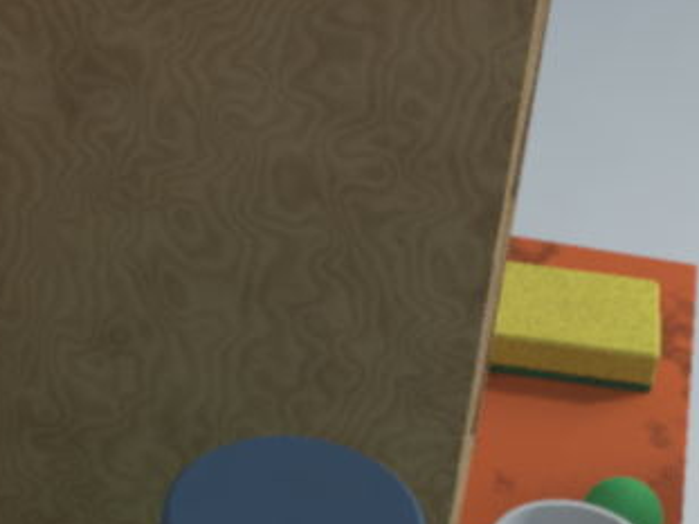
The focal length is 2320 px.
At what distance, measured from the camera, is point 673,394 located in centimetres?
135.7

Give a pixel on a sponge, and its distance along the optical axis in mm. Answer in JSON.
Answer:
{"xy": [576, 327], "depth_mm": 1352}

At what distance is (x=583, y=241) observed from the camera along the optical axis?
2.666 meters

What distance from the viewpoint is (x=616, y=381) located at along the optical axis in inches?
53.24

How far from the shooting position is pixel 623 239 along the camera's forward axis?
8.783ft

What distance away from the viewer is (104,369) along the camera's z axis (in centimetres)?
89.0
